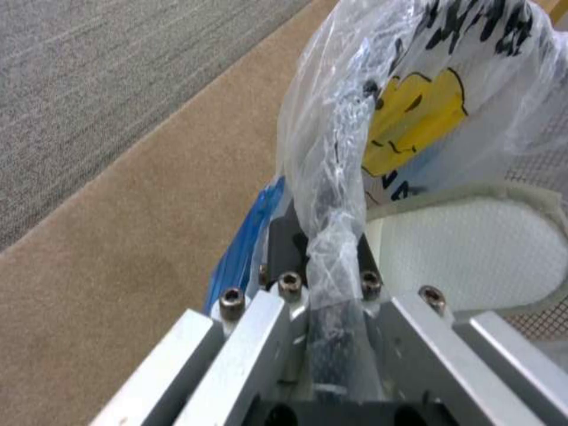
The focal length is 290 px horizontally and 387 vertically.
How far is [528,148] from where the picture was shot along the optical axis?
6.25 inches

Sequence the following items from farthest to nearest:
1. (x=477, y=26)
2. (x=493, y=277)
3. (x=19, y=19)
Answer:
(x=19, y=19), (x=493, y=277), (x=477, y=26)

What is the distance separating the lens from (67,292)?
1.281 feet

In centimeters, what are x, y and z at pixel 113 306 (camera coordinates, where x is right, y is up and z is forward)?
(-24.2, -9.7, 40.0)

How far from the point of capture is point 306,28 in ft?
2.681

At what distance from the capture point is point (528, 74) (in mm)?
140

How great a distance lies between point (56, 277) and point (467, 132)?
1.615 feet

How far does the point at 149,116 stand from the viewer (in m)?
0.549

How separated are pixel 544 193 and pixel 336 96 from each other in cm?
14.1

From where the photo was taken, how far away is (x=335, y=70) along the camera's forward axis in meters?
0.116

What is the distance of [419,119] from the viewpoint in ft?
0.538

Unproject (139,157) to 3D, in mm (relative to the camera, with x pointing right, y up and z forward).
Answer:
(-258, 77, 504)

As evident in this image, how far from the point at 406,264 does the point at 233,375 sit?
0.167 m

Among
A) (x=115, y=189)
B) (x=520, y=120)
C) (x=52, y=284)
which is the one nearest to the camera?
(x=520, y=120)

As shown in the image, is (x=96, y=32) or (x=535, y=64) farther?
(x=96, y=32)

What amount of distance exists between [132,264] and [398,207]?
38.9cm

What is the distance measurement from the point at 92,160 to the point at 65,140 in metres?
0.053

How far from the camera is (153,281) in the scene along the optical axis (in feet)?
1.409

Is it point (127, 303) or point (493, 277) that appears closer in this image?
point (493, 277)

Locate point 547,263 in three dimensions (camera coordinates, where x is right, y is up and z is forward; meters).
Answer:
(0.156, -0.022, 0.170)

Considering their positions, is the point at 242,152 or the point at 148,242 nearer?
the point at 148,242

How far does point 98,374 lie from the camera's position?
36.5 cm

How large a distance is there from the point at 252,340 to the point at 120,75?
2.081ft
